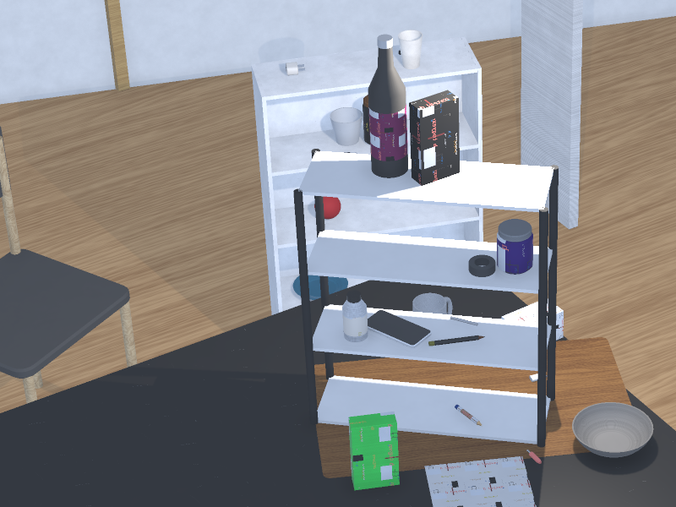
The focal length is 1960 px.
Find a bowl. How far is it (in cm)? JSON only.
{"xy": [613, 428], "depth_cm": 422.8}
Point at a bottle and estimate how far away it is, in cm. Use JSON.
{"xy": [388, 116], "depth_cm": 392.4}
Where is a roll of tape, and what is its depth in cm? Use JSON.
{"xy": [482, 269], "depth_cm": 402.6}
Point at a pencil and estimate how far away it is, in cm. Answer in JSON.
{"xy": [455, 340], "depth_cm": 417.5}
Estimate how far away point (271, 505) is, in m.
4.079
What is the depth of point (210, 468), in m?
4.190
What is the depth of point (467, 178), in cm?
398.7
